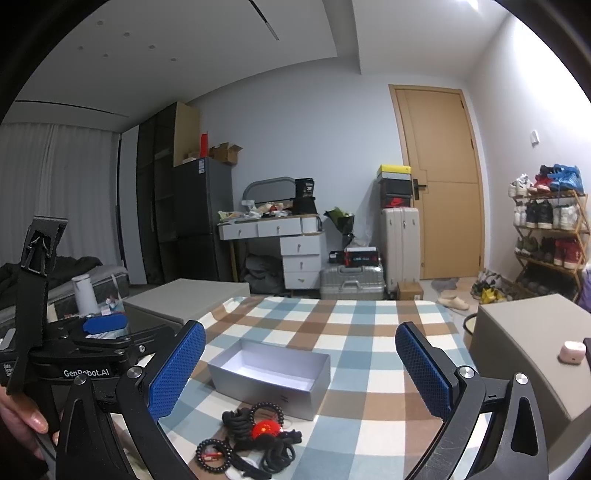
> Is the surface at (260, 230) out past 1.2 m from the camera?
Yes
> between the surface at (201, 427) and the surface at (237, 220) which is further from camera
The surface at (237, 220)
> Please compute the straight-line distance between the surface at (174, 180) and the surface at (237, 220). (Unit: metres)
0.90 m
